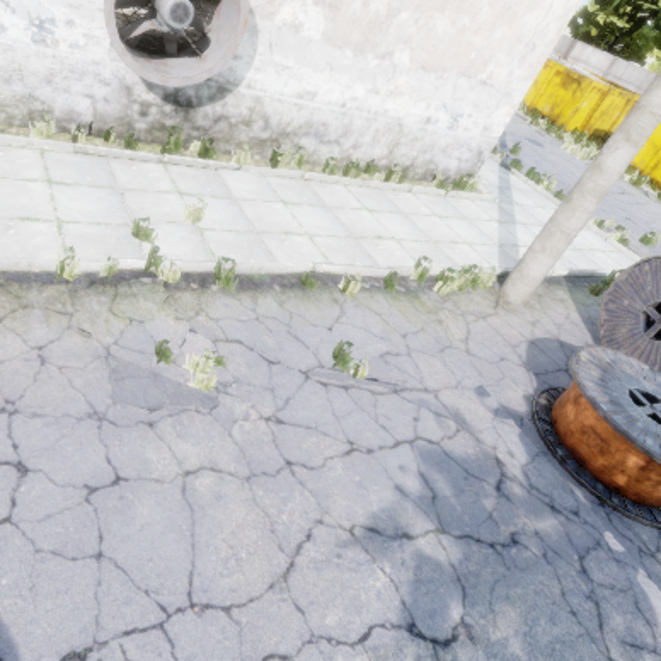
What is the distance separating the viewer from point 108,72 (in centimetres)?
805

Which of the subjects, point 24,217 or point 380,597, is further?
point 24,217

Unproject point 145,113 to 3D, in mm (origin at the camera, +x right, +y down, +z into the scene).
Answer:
(-3247, -3817, 8850)

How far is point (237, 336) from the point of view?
6469 mm

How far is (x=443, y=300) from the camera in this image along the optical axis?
363 inches

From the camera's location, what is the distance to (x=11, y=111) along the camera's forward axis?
774cm

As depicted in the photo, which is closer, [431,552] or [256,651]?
[256,651]

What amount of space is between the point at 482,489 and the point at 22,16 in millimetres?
8645

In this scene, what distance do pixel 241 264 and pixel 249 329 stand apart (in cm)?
115

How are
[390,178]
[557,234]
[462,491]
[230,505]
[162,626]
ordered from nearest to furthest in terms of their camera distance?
[162,626] < [230,505] < [462,491] < [557,234] < [390,178]

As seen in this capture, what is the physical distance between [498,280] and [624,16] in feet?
107

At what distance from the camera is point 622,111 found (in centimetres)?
2831

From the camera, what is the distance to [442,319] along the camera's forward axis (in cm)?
873

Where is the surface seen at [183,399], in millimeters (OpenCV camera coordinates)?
(-1464, 654, 5327)

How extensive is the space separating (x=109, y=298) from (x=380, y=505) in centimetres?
363

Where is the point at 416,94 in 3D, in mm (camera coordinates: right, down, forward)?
(1825, -5129, 11530)

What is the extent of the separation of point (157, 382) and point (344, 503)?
2134 mm

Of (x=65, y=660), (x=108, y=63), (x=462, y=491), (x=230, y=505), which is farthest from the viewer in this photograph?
(x=108, y=63)

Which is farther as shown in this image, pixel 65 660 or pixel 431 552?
pixel 431 552

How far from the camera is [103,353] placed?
5.42 meters

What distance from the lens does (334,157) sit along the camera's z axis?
460 inches

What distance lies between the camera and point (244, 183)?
375 inches

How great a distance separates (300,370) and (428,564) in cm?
232
